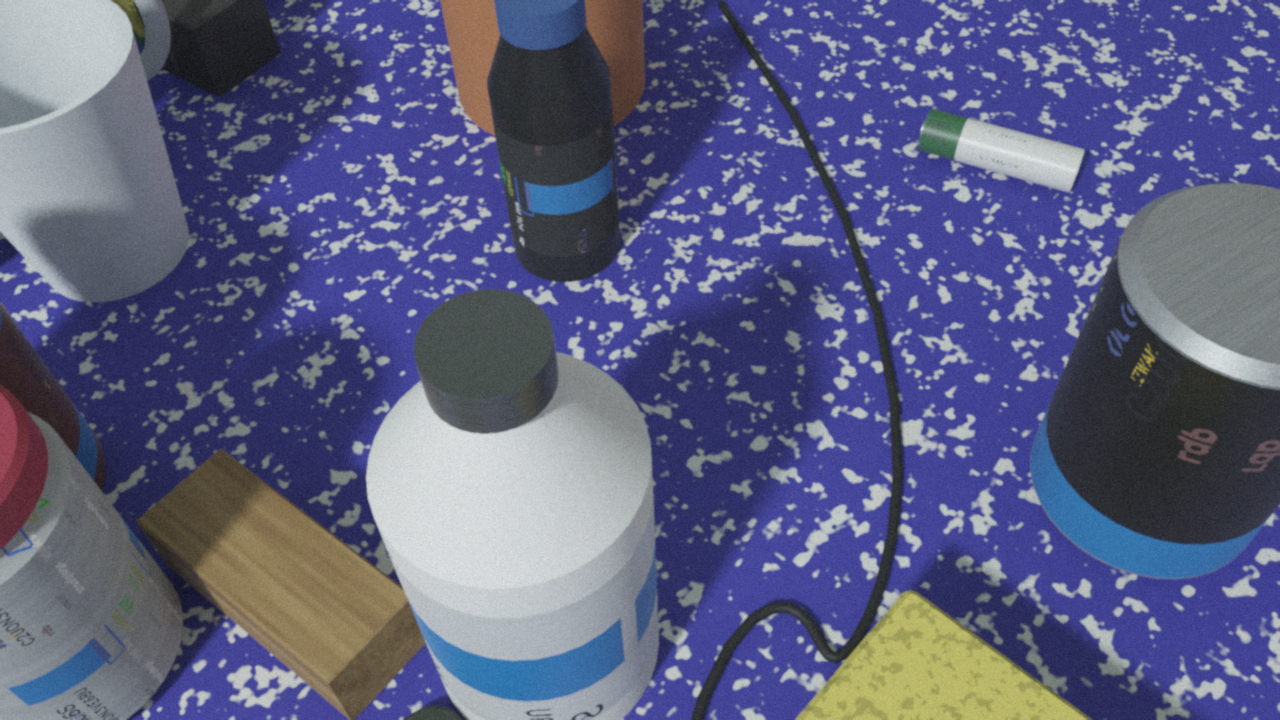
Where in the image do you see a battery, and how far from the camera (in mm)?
(1000, 150), 476 mm

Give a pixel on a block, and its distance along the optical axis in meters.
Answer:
[286,582], 0.345 meters

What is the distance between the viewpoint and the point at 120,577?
32.3cm

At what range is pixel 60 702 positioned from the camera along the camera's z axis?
0.323 metres

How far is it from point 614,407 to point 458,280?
19.9cm

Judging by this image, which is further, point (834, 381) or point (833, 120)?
point (833, 120)

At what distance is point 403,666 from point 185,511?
0.084 metres

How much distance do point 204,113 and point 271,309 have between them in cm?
13.2

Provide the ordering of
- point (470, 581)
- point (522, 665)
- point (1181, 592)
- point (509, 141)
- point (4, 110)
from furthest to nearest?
1. point (4, 110)
2. point (509, 141)
3. point (1181, 592)
4. point (522, 665)
5. point (470, 581)

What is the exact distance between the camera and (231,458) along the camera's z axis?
373mm

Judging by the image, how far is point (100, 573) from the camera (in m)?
0.312

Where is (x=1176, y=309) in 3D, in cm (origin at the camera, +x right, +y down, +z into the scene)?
(13.9, -1.3, 29.8)

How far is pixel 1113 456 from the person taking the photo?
0.338m

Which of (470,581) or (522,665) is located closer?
(470,581)

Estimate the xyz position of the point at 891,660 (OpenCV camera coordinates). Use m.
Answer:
(0.069, 0.082, 0.315)

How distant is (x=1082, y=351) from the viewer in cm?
34.1

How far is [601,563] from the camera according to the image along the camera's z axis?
269 millimetres

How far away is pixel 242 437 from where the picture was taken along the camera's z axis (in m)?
0.417

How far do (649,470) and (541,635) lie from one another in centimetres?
4.9
